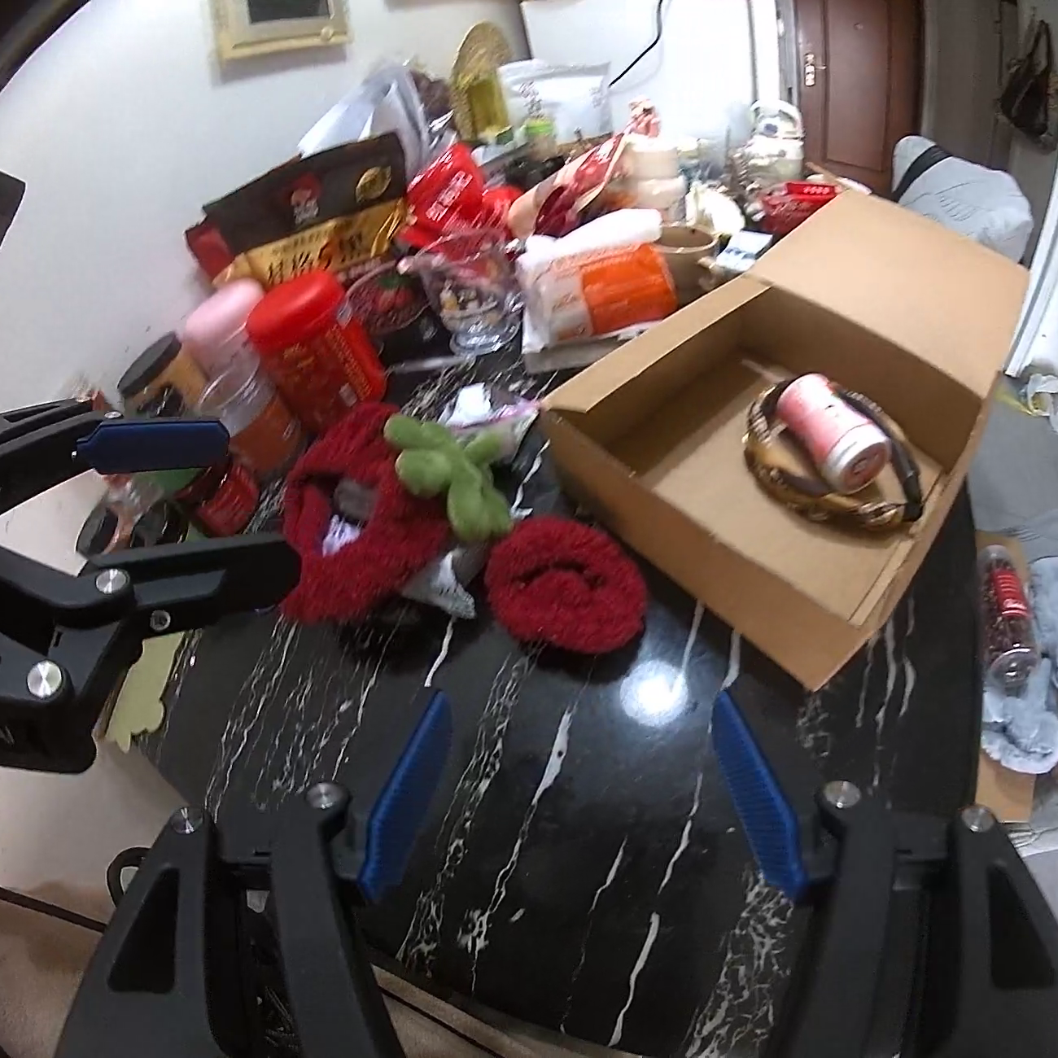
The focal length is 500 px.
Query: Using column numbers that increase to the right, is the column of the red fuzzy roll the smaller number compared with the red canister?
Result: no
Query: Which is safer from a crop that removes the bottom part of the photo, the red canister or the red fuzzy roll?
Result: the red canister
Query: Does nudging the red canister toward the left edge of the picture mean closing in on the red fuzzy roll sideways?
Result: no
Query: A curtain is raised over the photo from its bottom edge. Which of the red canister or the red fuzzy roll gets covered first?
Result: the red fuzzy roll
